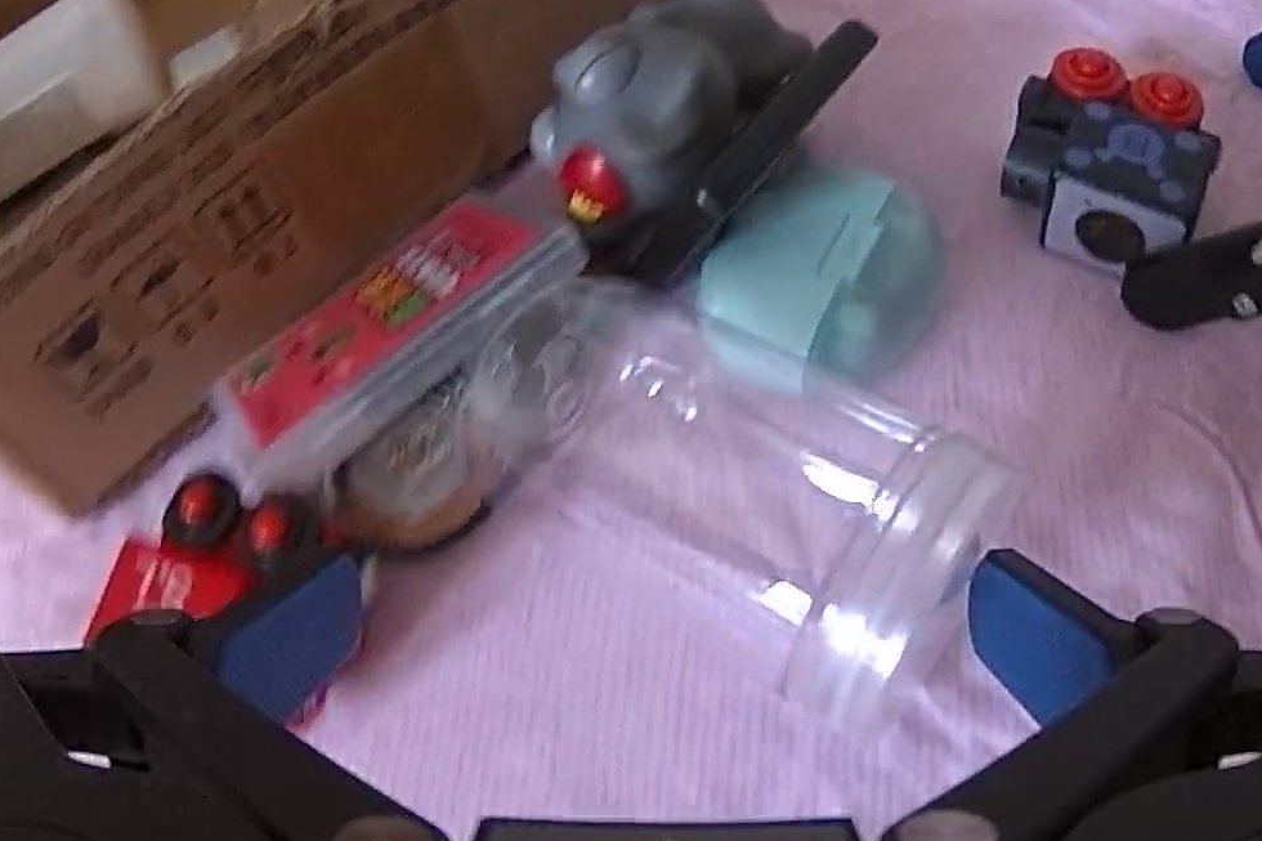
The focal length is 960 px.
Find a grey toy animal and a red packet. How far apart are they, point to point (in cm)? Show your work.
Grey toy animal: at (662, 98), depth ≈ 19.7 cm
Red packet: at (393, 304), depth ≈ 21.1 cm
Gap across the image ≈ 7.4 cm
Depth gap = 21.1 − 19.7 = 1.4 cm
Total distance = √(gap across the image² + depth gap²) = √(7.4² + 1.4²) = 7.5 cm
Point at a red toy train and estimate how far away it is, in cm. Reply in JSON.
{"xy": [211, 562], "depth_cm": 17.0}
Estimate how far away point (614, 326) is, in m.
0.22
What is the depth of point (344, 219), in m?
0.23
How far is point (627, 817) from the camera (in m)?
0.16
